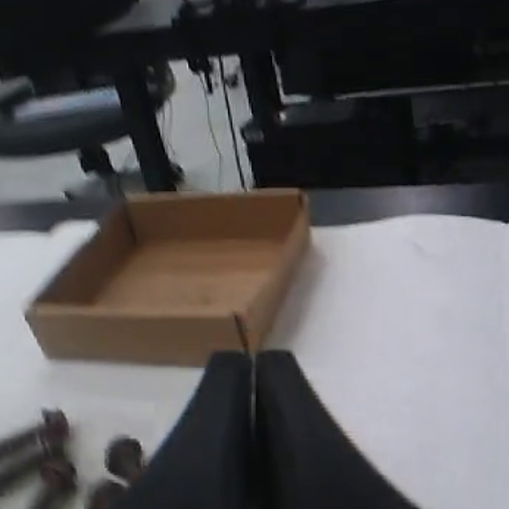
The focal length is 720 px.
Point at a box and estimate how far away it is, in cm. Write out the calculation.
Position in the image: (181, 278)
Edges: (49, 283), (290, 276)
Span in the image = sqrt((290 - 49)**2 + (283 - 276)**2) = 241 px
Real span ~ 13.8 cm
Depth = focal length * real span / span in the image = 720 * 13.8 / 241 = 41.2 cm
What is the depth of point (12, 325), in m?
0.405
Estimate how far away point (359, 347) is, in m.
0.368
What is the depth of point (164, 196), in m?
0.485
